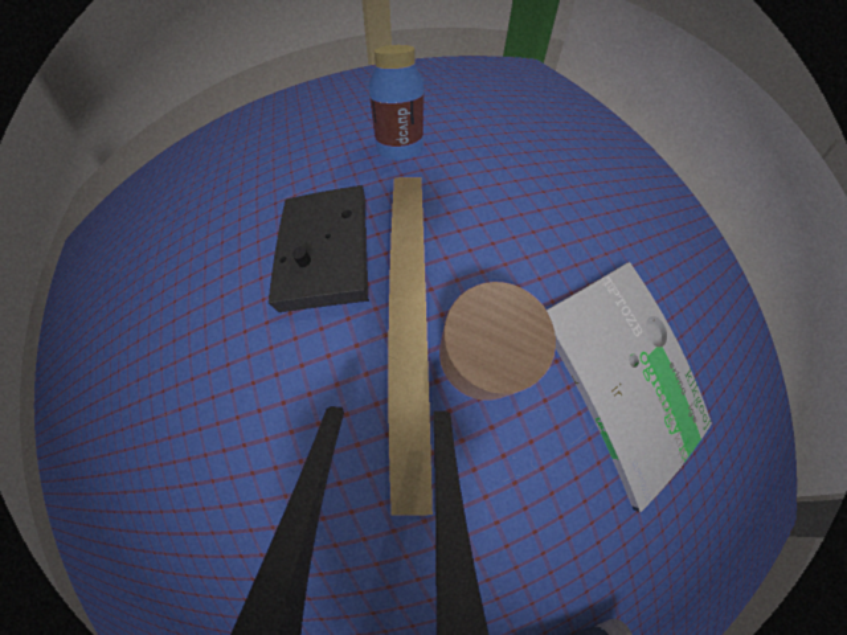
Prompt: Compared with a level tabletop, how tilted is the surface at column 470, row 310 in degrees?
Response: 0°.

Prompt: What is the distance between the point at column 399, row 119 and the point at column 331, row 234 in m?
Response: 0.111 m.

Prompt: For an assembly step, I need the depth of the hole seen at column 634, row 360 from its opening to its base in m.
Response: 0.005 m.

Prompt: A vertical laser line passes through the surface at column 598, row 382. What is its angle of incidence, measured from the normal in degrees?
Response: 0°.

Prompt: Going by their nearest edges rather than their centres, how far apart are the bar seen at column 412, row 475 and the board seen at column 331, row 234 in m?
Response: 0.014 m.

